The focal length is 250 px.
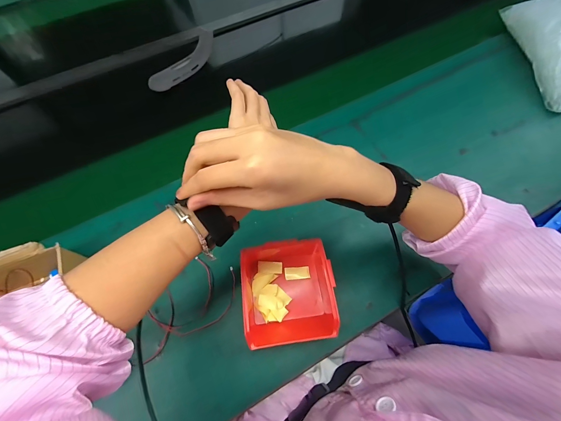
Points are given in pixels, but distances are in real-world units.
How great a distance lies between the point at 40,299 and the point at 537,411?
0.369m

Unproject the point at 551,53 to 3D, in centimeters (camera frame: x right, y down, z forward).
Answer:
(57.1, -33.1, 53.6)

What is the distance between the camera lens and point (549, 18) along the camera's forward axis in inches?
20.80

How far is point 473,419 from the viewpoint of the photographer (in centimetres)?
19.7

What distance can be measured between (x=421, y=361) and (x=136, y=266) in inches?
12.48

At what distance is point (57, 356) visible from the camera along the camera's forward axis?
5.92 inches

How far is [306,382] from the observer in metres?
0.410

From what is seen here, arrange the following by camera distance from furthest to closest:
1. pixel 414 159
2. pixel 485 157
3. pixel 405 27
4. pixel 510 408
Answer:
pixel 405 27 > pixel 414 159 > pixel 485 157 > pixel 510 408

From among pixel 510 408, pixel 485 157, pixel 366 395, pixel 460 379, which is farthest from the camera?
pixel 485 157

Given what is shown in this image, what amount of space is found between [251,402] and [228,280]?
0.590ft

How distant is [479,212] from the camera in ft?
0.887

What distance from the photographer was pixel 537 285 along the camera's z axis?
0.763ft

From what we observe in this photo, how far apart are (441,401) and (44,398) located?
29.0cm

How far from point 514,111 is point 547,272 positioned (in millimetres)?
488

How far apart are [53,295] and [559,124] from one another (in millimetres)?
887

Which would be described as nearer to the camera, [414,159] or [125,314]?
[125,314]

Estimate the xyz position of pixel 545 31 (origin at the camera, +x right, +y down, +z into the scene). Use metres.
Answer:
(0.563, -0.382, 0.540)

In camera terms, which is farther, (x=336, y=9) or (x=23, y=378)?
(x=336, y=9)

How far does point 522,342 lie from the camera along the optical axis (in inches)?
9.20

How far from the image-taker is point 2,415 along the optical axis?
0.128m

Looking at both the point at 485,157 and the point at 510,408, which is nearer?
the point at 510,408

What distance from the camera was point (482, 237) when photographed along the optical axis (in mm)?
271

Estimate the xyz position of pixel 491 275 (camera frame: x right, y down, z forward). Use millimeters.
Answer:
(211, 65, 254)
